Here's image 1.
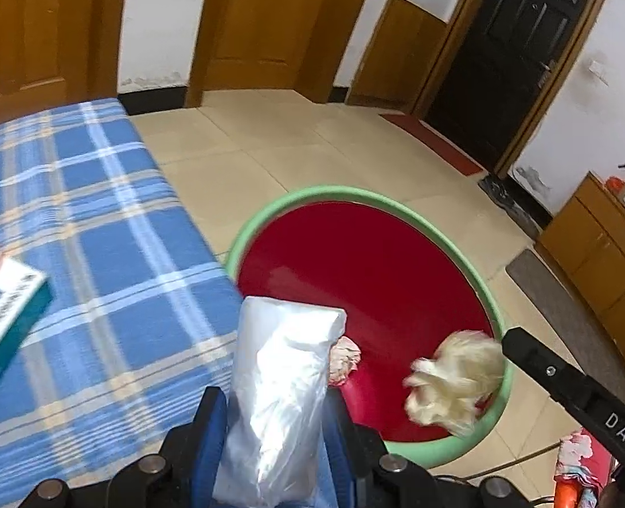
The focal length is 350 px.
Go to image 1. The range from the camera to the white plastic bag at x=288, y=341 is ten centimetres.
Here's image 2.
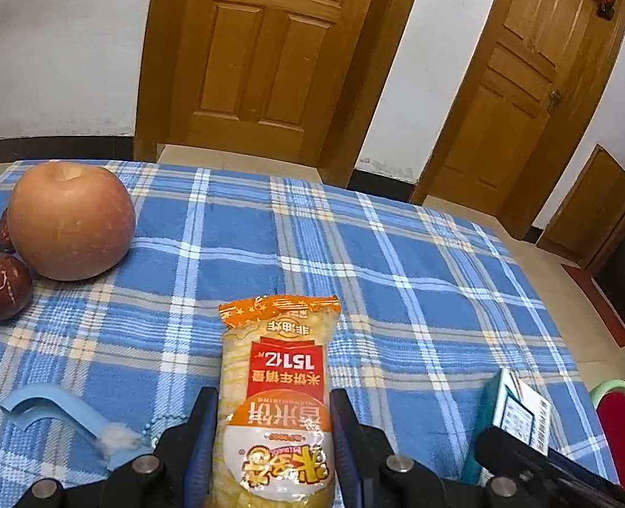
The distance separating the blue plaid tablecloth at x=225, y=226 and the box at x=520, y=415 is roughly twenty-three centimetres.
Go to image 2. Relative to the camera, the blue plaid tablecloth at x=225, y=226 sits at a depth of twenty-four centimetres.
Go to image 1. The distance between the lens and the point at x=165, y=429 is thirteen centimetres.
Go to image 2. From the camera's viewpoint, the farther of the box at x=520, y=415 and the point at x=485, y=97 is the point at x=485, y=97.
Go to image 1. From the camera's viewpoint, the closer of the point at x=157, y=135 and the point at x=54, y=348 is the point at x=54, y=348.
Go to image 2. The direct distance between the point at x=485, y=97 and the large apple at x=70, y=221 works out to two hundred four centimetres.
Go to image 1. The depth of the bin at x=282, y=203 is twenty-nine centimetres.
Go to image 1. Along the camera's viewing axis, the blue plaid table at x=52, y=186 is twenty centimetres out.
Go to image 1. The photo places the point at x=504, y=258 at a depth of one hundred fifty-five centimetres.
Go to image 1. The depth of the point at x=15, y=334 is twelve centimetres.
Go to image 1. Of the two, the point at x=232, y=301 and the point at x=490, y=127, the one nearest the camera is the point at x=232, y=301.
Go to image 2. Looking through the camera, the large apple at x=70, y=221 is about fourteen centimetres away.
